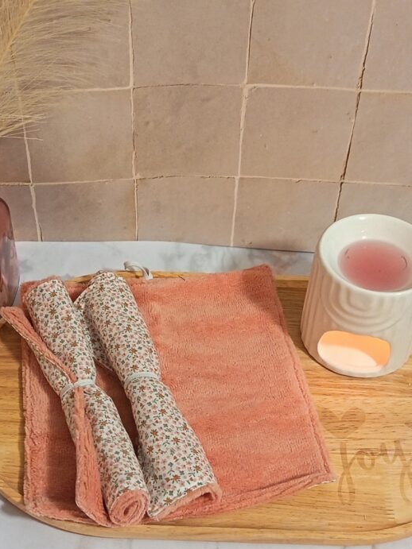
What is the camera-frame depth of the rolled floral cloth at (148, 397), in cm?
76.1
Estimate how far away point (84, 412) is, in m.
0.733
